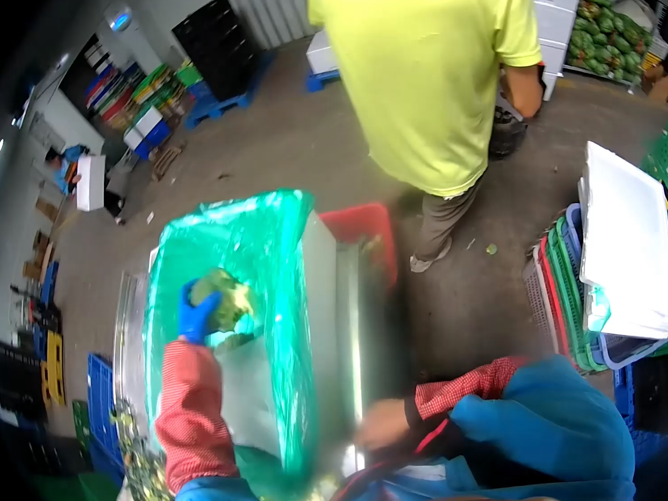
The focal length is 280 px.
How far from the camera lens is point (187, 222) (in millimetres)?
588

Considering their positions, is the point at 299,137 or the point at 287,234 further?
the point at 299,137

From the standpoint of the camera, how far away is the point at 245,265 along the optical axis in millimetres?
636

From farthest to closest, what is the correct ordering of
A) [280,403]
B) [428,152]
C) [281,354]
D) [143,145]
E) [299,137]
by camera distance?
[143,145]
[299,137]
[428,152]
[281,354]
[280,403]

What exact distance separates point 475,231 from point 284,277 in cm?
125.3

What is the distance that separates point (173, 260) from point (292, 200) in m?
0.343

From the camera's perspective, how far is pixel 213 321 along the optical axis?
1.377 feet

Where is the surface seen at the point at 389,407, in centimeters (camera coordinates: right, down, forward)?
(8.3, 26.2, 39.9)

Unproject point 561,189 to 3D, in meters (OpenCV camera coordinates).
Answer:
(1.279, -0.367, 1.148)

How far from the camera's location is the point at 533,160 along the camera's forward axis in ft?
4.007

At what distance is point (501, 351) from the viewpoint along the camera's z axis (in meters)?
1.070

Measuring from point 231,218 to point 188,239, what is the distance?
0.145m

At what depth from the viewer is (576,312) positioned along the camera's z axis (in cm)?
64.6

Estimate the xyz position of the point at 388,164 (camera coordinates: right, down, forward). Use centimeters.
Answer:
(13.8, -22.8, 68.7)

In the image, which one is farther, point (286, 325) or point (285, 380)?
point (286, 325)

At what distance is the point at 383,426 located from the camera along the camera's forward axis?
1.292 feet

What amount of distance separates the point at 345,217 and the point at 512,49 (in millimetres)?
981

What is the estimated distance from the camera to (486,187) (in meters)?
1.376

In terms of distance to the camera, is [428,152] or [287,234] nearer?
[287,234]

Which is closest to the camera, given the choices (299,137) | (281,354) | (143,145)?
(281,354)

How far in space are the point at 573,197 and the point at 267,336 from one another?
171.9 cm

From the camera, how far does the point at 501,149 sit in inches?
52.73

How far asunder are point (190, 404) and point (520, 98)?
0.737 meters
